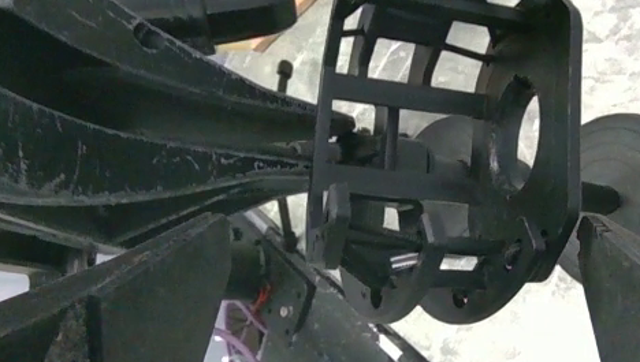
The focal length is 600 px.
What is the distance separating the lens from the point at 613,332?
0.368 feet

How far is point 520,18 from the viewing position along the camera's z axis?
0.155m

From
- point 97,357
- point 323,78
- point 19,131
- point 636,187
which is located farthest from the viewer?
point 636,187

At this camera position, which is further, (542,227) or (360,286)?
(360,286)

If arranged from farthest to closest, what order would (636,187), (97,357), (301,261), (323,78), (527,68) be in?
(301,261) > (636,187) > (323,78) > (527,68) > (97,357)

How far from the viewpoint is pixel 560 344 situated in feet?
1.195

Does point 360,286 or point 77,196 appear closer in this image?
point 77,196

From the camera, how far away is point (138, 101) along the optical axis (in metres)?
0.177

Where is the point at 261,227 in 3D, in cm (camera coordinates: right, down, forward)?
(-6.2, 5.2, 69.1)

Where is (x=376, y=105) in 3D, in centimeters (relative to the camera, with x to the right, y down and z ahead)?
(1.9, -2.5, 19.7)

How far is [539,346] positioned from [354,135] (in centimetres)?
25.2

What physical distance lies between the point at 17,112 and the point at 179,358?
6.0cm

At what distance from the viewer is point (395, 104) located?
18.2 cm

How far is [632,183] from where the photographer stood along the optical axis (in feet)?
1.043

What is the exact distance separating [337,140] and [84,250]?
3.30 inches

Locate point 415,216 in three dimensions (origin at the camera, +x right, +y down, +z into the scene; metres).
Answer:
(0.029, 0.011, 0.176)

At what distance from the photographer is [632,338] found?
101 mm

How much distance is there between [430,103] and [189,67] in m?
0.071

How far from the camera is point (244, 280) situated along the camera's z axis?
0.641 meters

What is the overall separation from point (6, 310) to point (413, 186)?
0.110 metres

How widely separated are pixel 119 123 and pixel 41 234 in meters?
0.035

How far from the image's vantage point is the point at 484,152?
0.577 feet

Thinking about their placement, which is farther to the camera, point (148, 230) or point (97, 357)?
point (148, 230)
